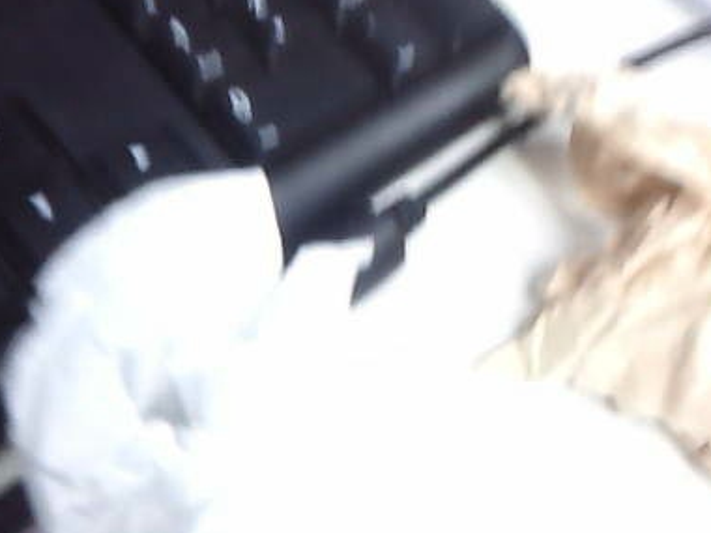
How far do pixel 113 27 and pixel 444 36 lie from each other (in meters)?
0.072

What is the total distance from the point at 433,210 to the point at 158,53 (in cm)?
6.7

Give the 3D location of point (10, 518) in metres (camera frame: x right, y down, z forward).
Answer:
(-0.053, 0.039, 0.132)

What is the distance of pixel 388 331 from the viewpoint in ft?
0.558

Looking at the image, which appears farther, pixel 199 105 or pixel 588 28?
pixel 588 28

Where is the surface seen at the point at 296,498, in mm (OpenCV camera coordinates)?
(-9, 34, 126)

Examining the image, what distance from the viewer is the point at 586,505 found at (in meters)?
0.150

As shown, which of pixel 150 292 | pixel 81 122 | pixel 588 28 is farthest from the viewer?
pixel 588 28

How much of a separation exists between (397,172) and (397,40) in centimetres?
3.0

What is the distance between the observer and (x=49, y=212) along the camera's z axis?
151mm

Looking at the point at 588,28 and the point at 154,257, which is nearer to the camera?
the point at 154,257

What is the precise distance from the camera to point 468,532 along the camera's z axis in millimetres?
144

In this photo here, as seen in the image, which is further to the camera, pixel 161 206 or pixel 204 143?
pixel 204 143

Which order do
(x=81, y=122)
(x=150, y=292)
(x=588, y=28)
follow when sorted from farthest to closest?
1. (x=588, y=28)
2. (x=81, y=122)
3. (x=150, y=292)

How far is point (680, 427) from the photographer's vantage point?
0.502 feet

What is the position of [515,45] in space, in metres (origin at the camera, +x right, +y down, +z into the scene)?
(0.037, -0.052, 0.197)

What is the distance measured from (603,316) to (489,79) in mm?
66

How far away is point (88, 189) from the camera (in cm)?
15.5

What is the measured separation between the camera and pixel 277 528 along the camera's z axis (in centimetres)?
12.4

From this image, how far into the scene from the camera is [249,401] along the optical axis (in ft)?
0.414

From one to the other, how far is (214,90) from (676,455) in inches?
4.45

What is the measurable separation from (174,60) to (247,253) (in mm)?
51

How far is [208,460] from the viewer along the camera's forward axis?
0.397ft
